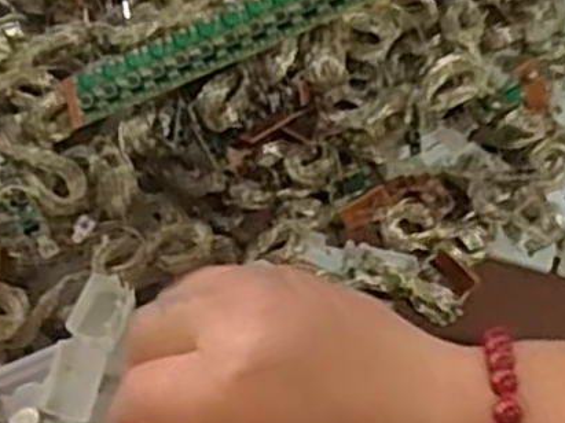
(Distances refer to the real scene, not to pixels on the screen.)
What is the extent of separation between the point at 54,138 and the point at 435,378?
197mm

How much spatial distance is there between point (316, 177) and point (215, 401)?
158 millimetres

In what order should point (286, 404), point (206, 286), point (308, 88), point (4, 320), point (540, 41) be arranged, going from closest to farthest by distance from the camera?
point (286, 404)
point (206, 286)
point (4, 320)
point (308, 88)
point (540, 41)

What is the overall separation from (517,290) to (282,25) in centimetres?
15.8

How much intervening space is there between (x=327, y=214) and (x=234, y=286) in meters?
0.12

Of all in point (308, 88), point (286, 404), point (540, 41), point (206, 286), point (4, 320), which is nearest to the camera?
point (286, 404)

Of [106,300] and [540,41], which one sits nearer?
[106,300]

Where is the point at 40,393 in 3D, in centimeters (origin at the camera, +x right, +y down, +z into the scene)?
(-9.1, 6.8, 33.6)

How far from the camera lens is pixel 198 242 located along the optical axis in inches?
14.30

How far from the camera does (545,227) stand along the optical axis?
1.305ft

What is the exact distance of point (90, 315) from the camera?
34.5 cm

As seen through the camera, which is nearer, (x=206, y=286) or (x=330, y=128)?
(x=206, y=286)

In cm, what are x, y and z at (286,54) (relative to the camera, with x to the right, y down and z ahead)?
(0.2, -6.2, 36.2)

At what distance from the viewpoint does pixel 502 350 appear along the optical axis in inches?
10.46

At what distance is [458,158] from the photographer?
1.344 ft

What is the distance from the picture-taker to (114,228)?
37.4 cm

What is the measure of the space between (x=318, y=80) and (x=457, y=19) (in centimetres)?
7.7

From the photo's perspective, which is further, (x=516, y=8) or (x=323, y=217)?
(x=516, y=8)

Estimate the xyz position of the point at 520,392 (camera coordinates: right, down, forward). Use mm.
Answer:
(67, 51, 259)

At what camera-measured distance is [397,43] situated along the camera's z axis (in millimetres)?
407

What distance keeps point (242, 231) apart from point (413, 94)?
94 mm

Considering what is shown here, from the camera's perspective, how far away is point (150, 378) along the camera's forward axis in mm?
268

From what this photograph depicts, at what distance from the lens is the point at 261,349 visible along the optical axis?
25.3 cm
